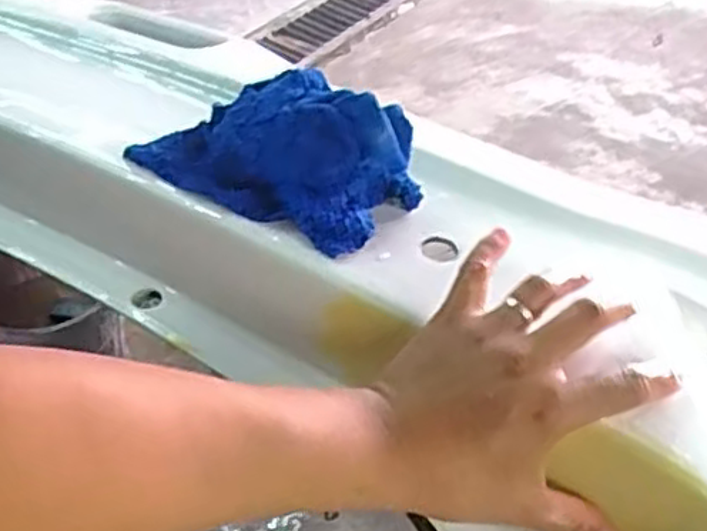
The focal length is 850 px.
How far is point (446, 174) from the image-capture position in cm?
58.9

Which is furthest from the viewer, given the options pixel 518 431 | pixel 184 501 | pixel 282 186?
pixel 282 186

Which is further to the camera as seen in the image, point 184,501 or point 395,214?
point 395,214

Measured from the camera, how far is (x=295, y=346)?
1.790 feet

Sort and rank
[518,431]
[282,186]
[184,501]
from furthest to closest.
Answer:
[282,186] → [518,431] → [184,501]

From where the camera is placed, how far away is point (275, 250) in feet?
1.734

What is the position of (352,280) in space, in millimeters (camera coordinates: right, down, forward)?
(-1, 9, 514)

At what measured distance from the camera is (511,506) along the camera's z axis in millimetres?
449

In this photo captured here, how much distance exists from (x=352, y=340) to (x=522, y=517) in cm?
13.4

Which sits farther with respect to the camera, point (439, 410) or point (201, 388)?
point (439, 410)

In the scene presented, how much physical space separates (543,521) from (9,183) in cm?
51.6

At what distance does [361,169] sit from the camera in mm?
545

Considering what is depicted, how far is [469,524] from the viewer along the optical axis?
1.503ft

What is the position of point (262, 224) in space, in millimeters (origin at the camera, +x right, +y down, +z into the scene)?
(-57, -26, 537)

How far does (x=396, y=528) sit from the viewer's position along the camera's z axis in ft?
5.152

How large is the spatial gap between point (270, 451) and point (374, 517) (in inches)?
49.79

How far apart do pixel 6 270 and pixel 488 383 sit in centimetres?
38.0

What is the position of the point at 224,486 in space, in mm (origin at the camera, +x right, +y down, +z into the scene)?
(-56, 95, 365)

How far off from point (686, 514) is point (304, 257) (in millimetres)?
247

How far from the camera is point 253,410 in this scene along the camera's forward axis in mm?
395

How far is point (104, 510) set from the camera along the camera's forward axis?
1.079ft

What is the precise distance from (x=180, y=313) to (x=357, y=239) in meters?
0.138
